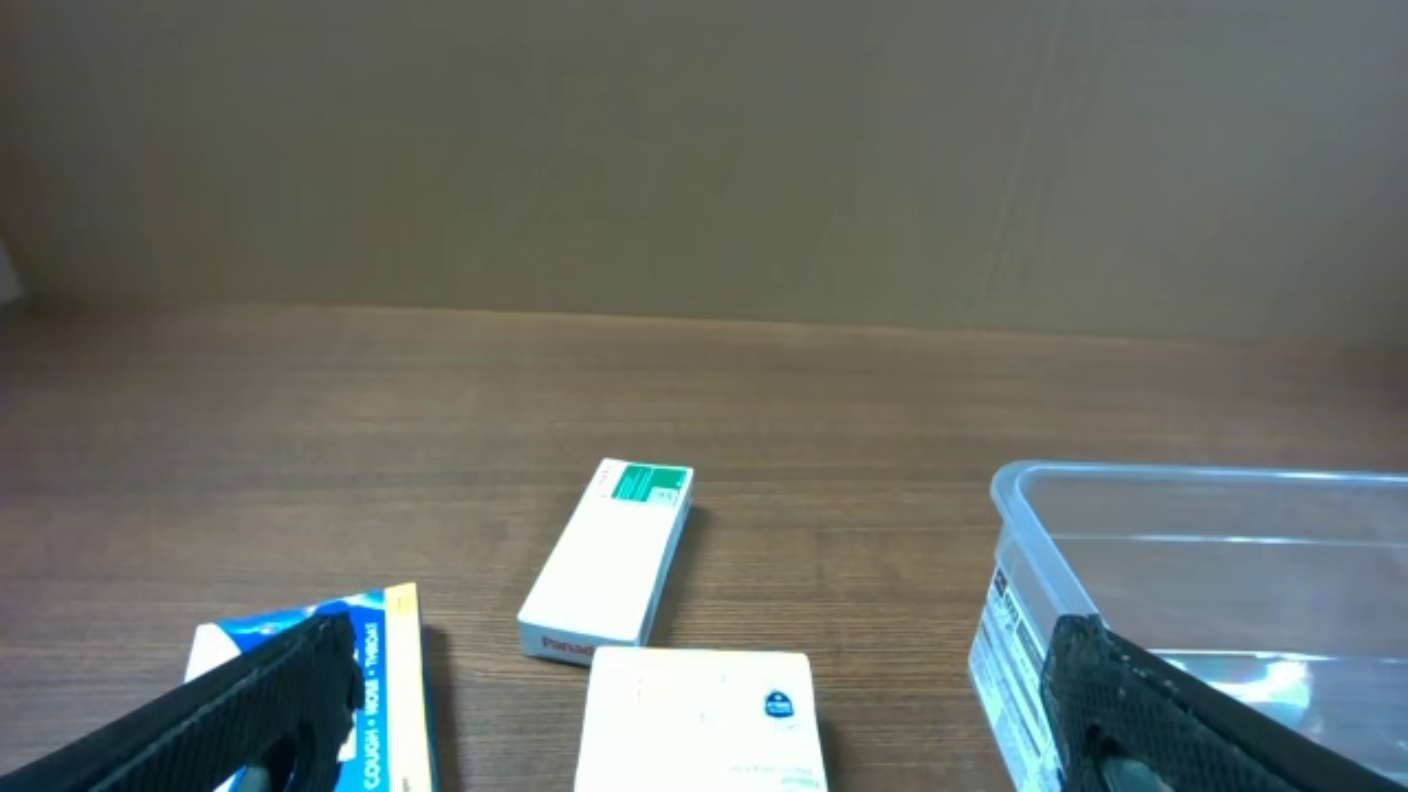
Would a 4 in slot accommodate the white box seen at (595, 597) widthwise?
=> yep
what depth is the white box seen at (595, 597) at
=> The camera is separated from the white box seen at (595, 597) by 30.0 cm.
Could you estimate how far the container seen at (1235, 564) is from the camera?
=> The distance from the camera to the container seen at (1235, 564) is 29.7 cm.
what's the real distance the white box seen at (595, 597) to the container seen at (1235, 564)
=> The 3D distance between the white box seen at (595, 597) and the container seen at (1235, 564) comes to 27.0 cm.
